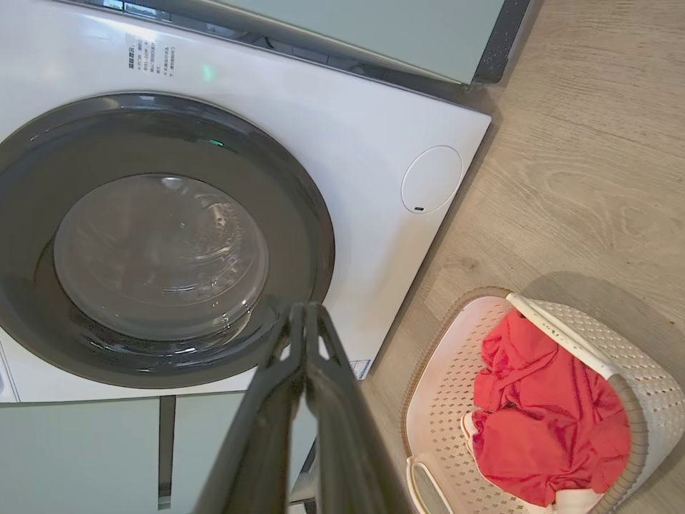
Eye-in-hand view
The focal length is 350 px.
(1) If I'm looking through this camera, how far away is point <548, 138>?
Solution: Its depth is about 524 millimeters.
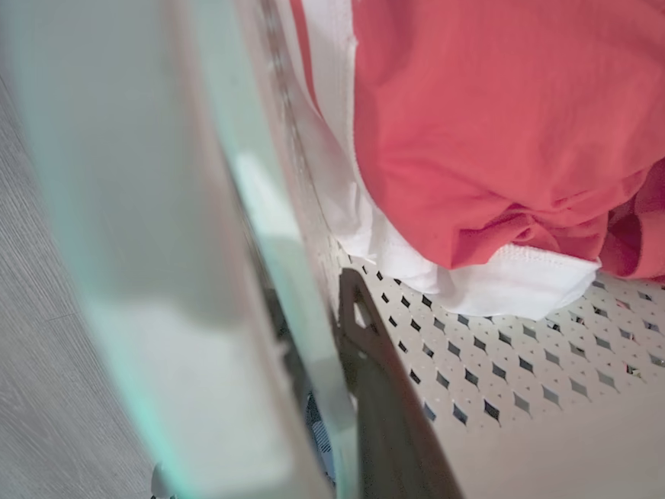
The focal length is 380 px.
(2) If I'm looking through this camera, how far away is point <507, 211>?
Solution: Its depth is about 167 millimeters.
